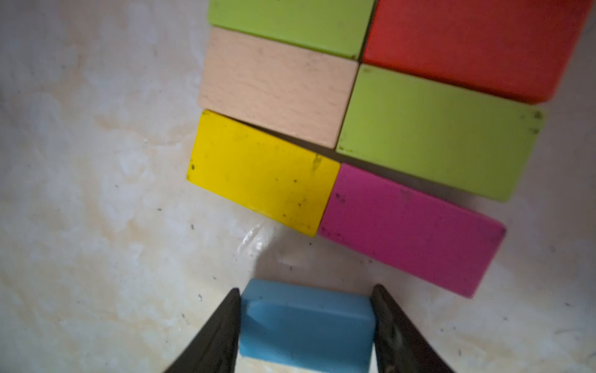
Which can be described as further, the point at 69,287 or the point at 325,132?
the point at 69,287

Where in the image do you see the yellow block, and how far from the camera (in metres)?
(261, 171), 0.085 metres

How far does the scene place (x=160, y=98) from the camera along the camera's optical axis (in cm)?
10.5

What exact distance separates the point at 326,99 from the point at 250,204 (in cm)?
4.9

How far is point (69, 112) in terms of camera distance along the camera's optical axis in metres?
0.116

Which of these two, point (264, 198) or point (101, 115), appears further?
point (101, 115)

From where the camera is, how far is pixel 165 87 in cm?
10.4

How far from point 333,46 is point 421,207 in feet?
0.204

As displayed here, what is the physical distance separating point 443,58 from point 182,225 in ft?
0.434

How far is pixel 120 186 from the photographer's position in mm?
116

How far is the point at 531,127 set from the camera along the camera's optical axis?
0.219 feet

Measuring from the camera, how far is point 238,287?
0.362 ft

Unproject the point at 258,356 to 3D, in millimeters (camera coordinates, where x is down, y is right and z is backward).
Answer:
(70, -18, -91)

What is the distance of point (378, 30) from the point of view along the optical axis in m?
0.071

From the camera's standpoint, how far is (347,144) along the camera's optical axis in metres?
0.078

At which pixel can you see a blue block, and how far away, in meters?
[306, 322], 0.087 meters

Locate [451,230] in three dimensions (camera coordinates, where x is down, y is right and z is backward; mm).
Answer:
(16, 55, -75)

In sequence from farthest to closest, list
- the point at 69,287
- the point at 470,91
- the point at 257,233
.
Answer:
1. the point at 69,287
2. the point at 257,233
3. the point at 470,91

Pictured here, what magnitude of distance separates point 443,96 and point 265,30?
0.066 m
